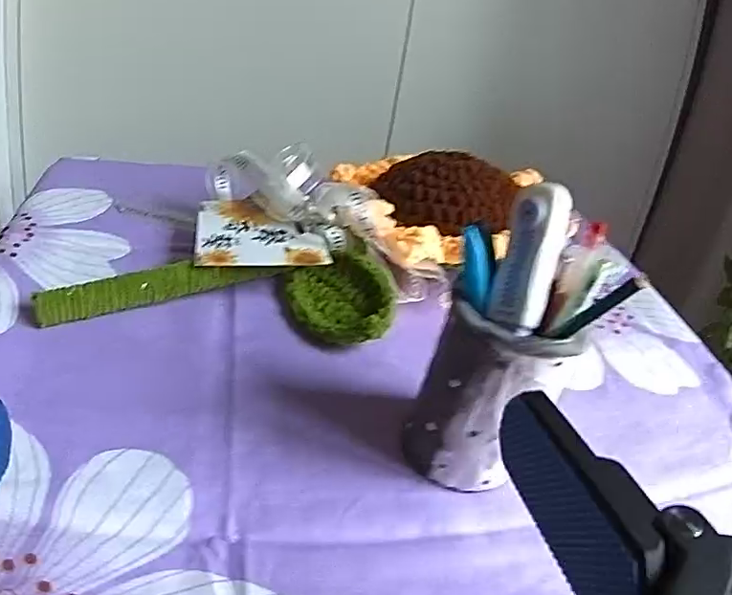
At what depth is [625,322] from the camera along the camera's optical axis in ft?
1.546

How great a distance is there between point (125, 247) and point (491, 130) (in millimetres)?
600

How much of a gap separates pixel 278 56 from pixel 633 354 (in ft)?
1.811

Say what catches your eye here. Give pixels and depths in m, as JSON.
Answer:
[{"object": "green crochet leaf", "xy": [342, 298], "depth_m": 0.391}, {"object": "card", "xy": [260, 246], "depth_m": 0.398}, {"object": "green stem", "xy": [145, 294], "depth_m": 0.354}]

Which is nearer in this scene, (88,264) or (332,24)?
(88,264)

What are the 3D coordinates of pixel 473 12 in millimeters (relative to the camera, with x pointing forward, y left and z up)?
(730, -159, 381)

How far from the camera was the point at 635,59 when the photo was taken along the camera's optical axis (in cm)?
82.6

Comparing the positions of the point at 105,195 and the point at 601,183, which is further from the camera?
the point at 601,183

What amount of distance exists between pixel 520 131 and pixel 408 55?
0.724ft

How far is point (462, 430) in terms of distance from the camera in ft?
0.906

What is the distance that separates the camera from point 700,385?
41.4cm

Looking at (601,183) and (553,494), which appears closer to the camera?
(553,494)

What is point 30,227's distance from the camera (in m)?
0.407

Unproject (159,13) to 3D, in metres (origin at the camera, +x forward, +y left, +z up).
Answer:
(0.635, 0.249, 0.351)

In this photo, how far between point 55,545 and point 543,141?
0.851 metres

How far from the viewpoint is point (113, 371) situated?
0.309 m

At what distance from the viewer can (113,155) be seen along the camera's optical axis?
72.7cm

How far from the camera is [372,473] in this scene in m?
0.295
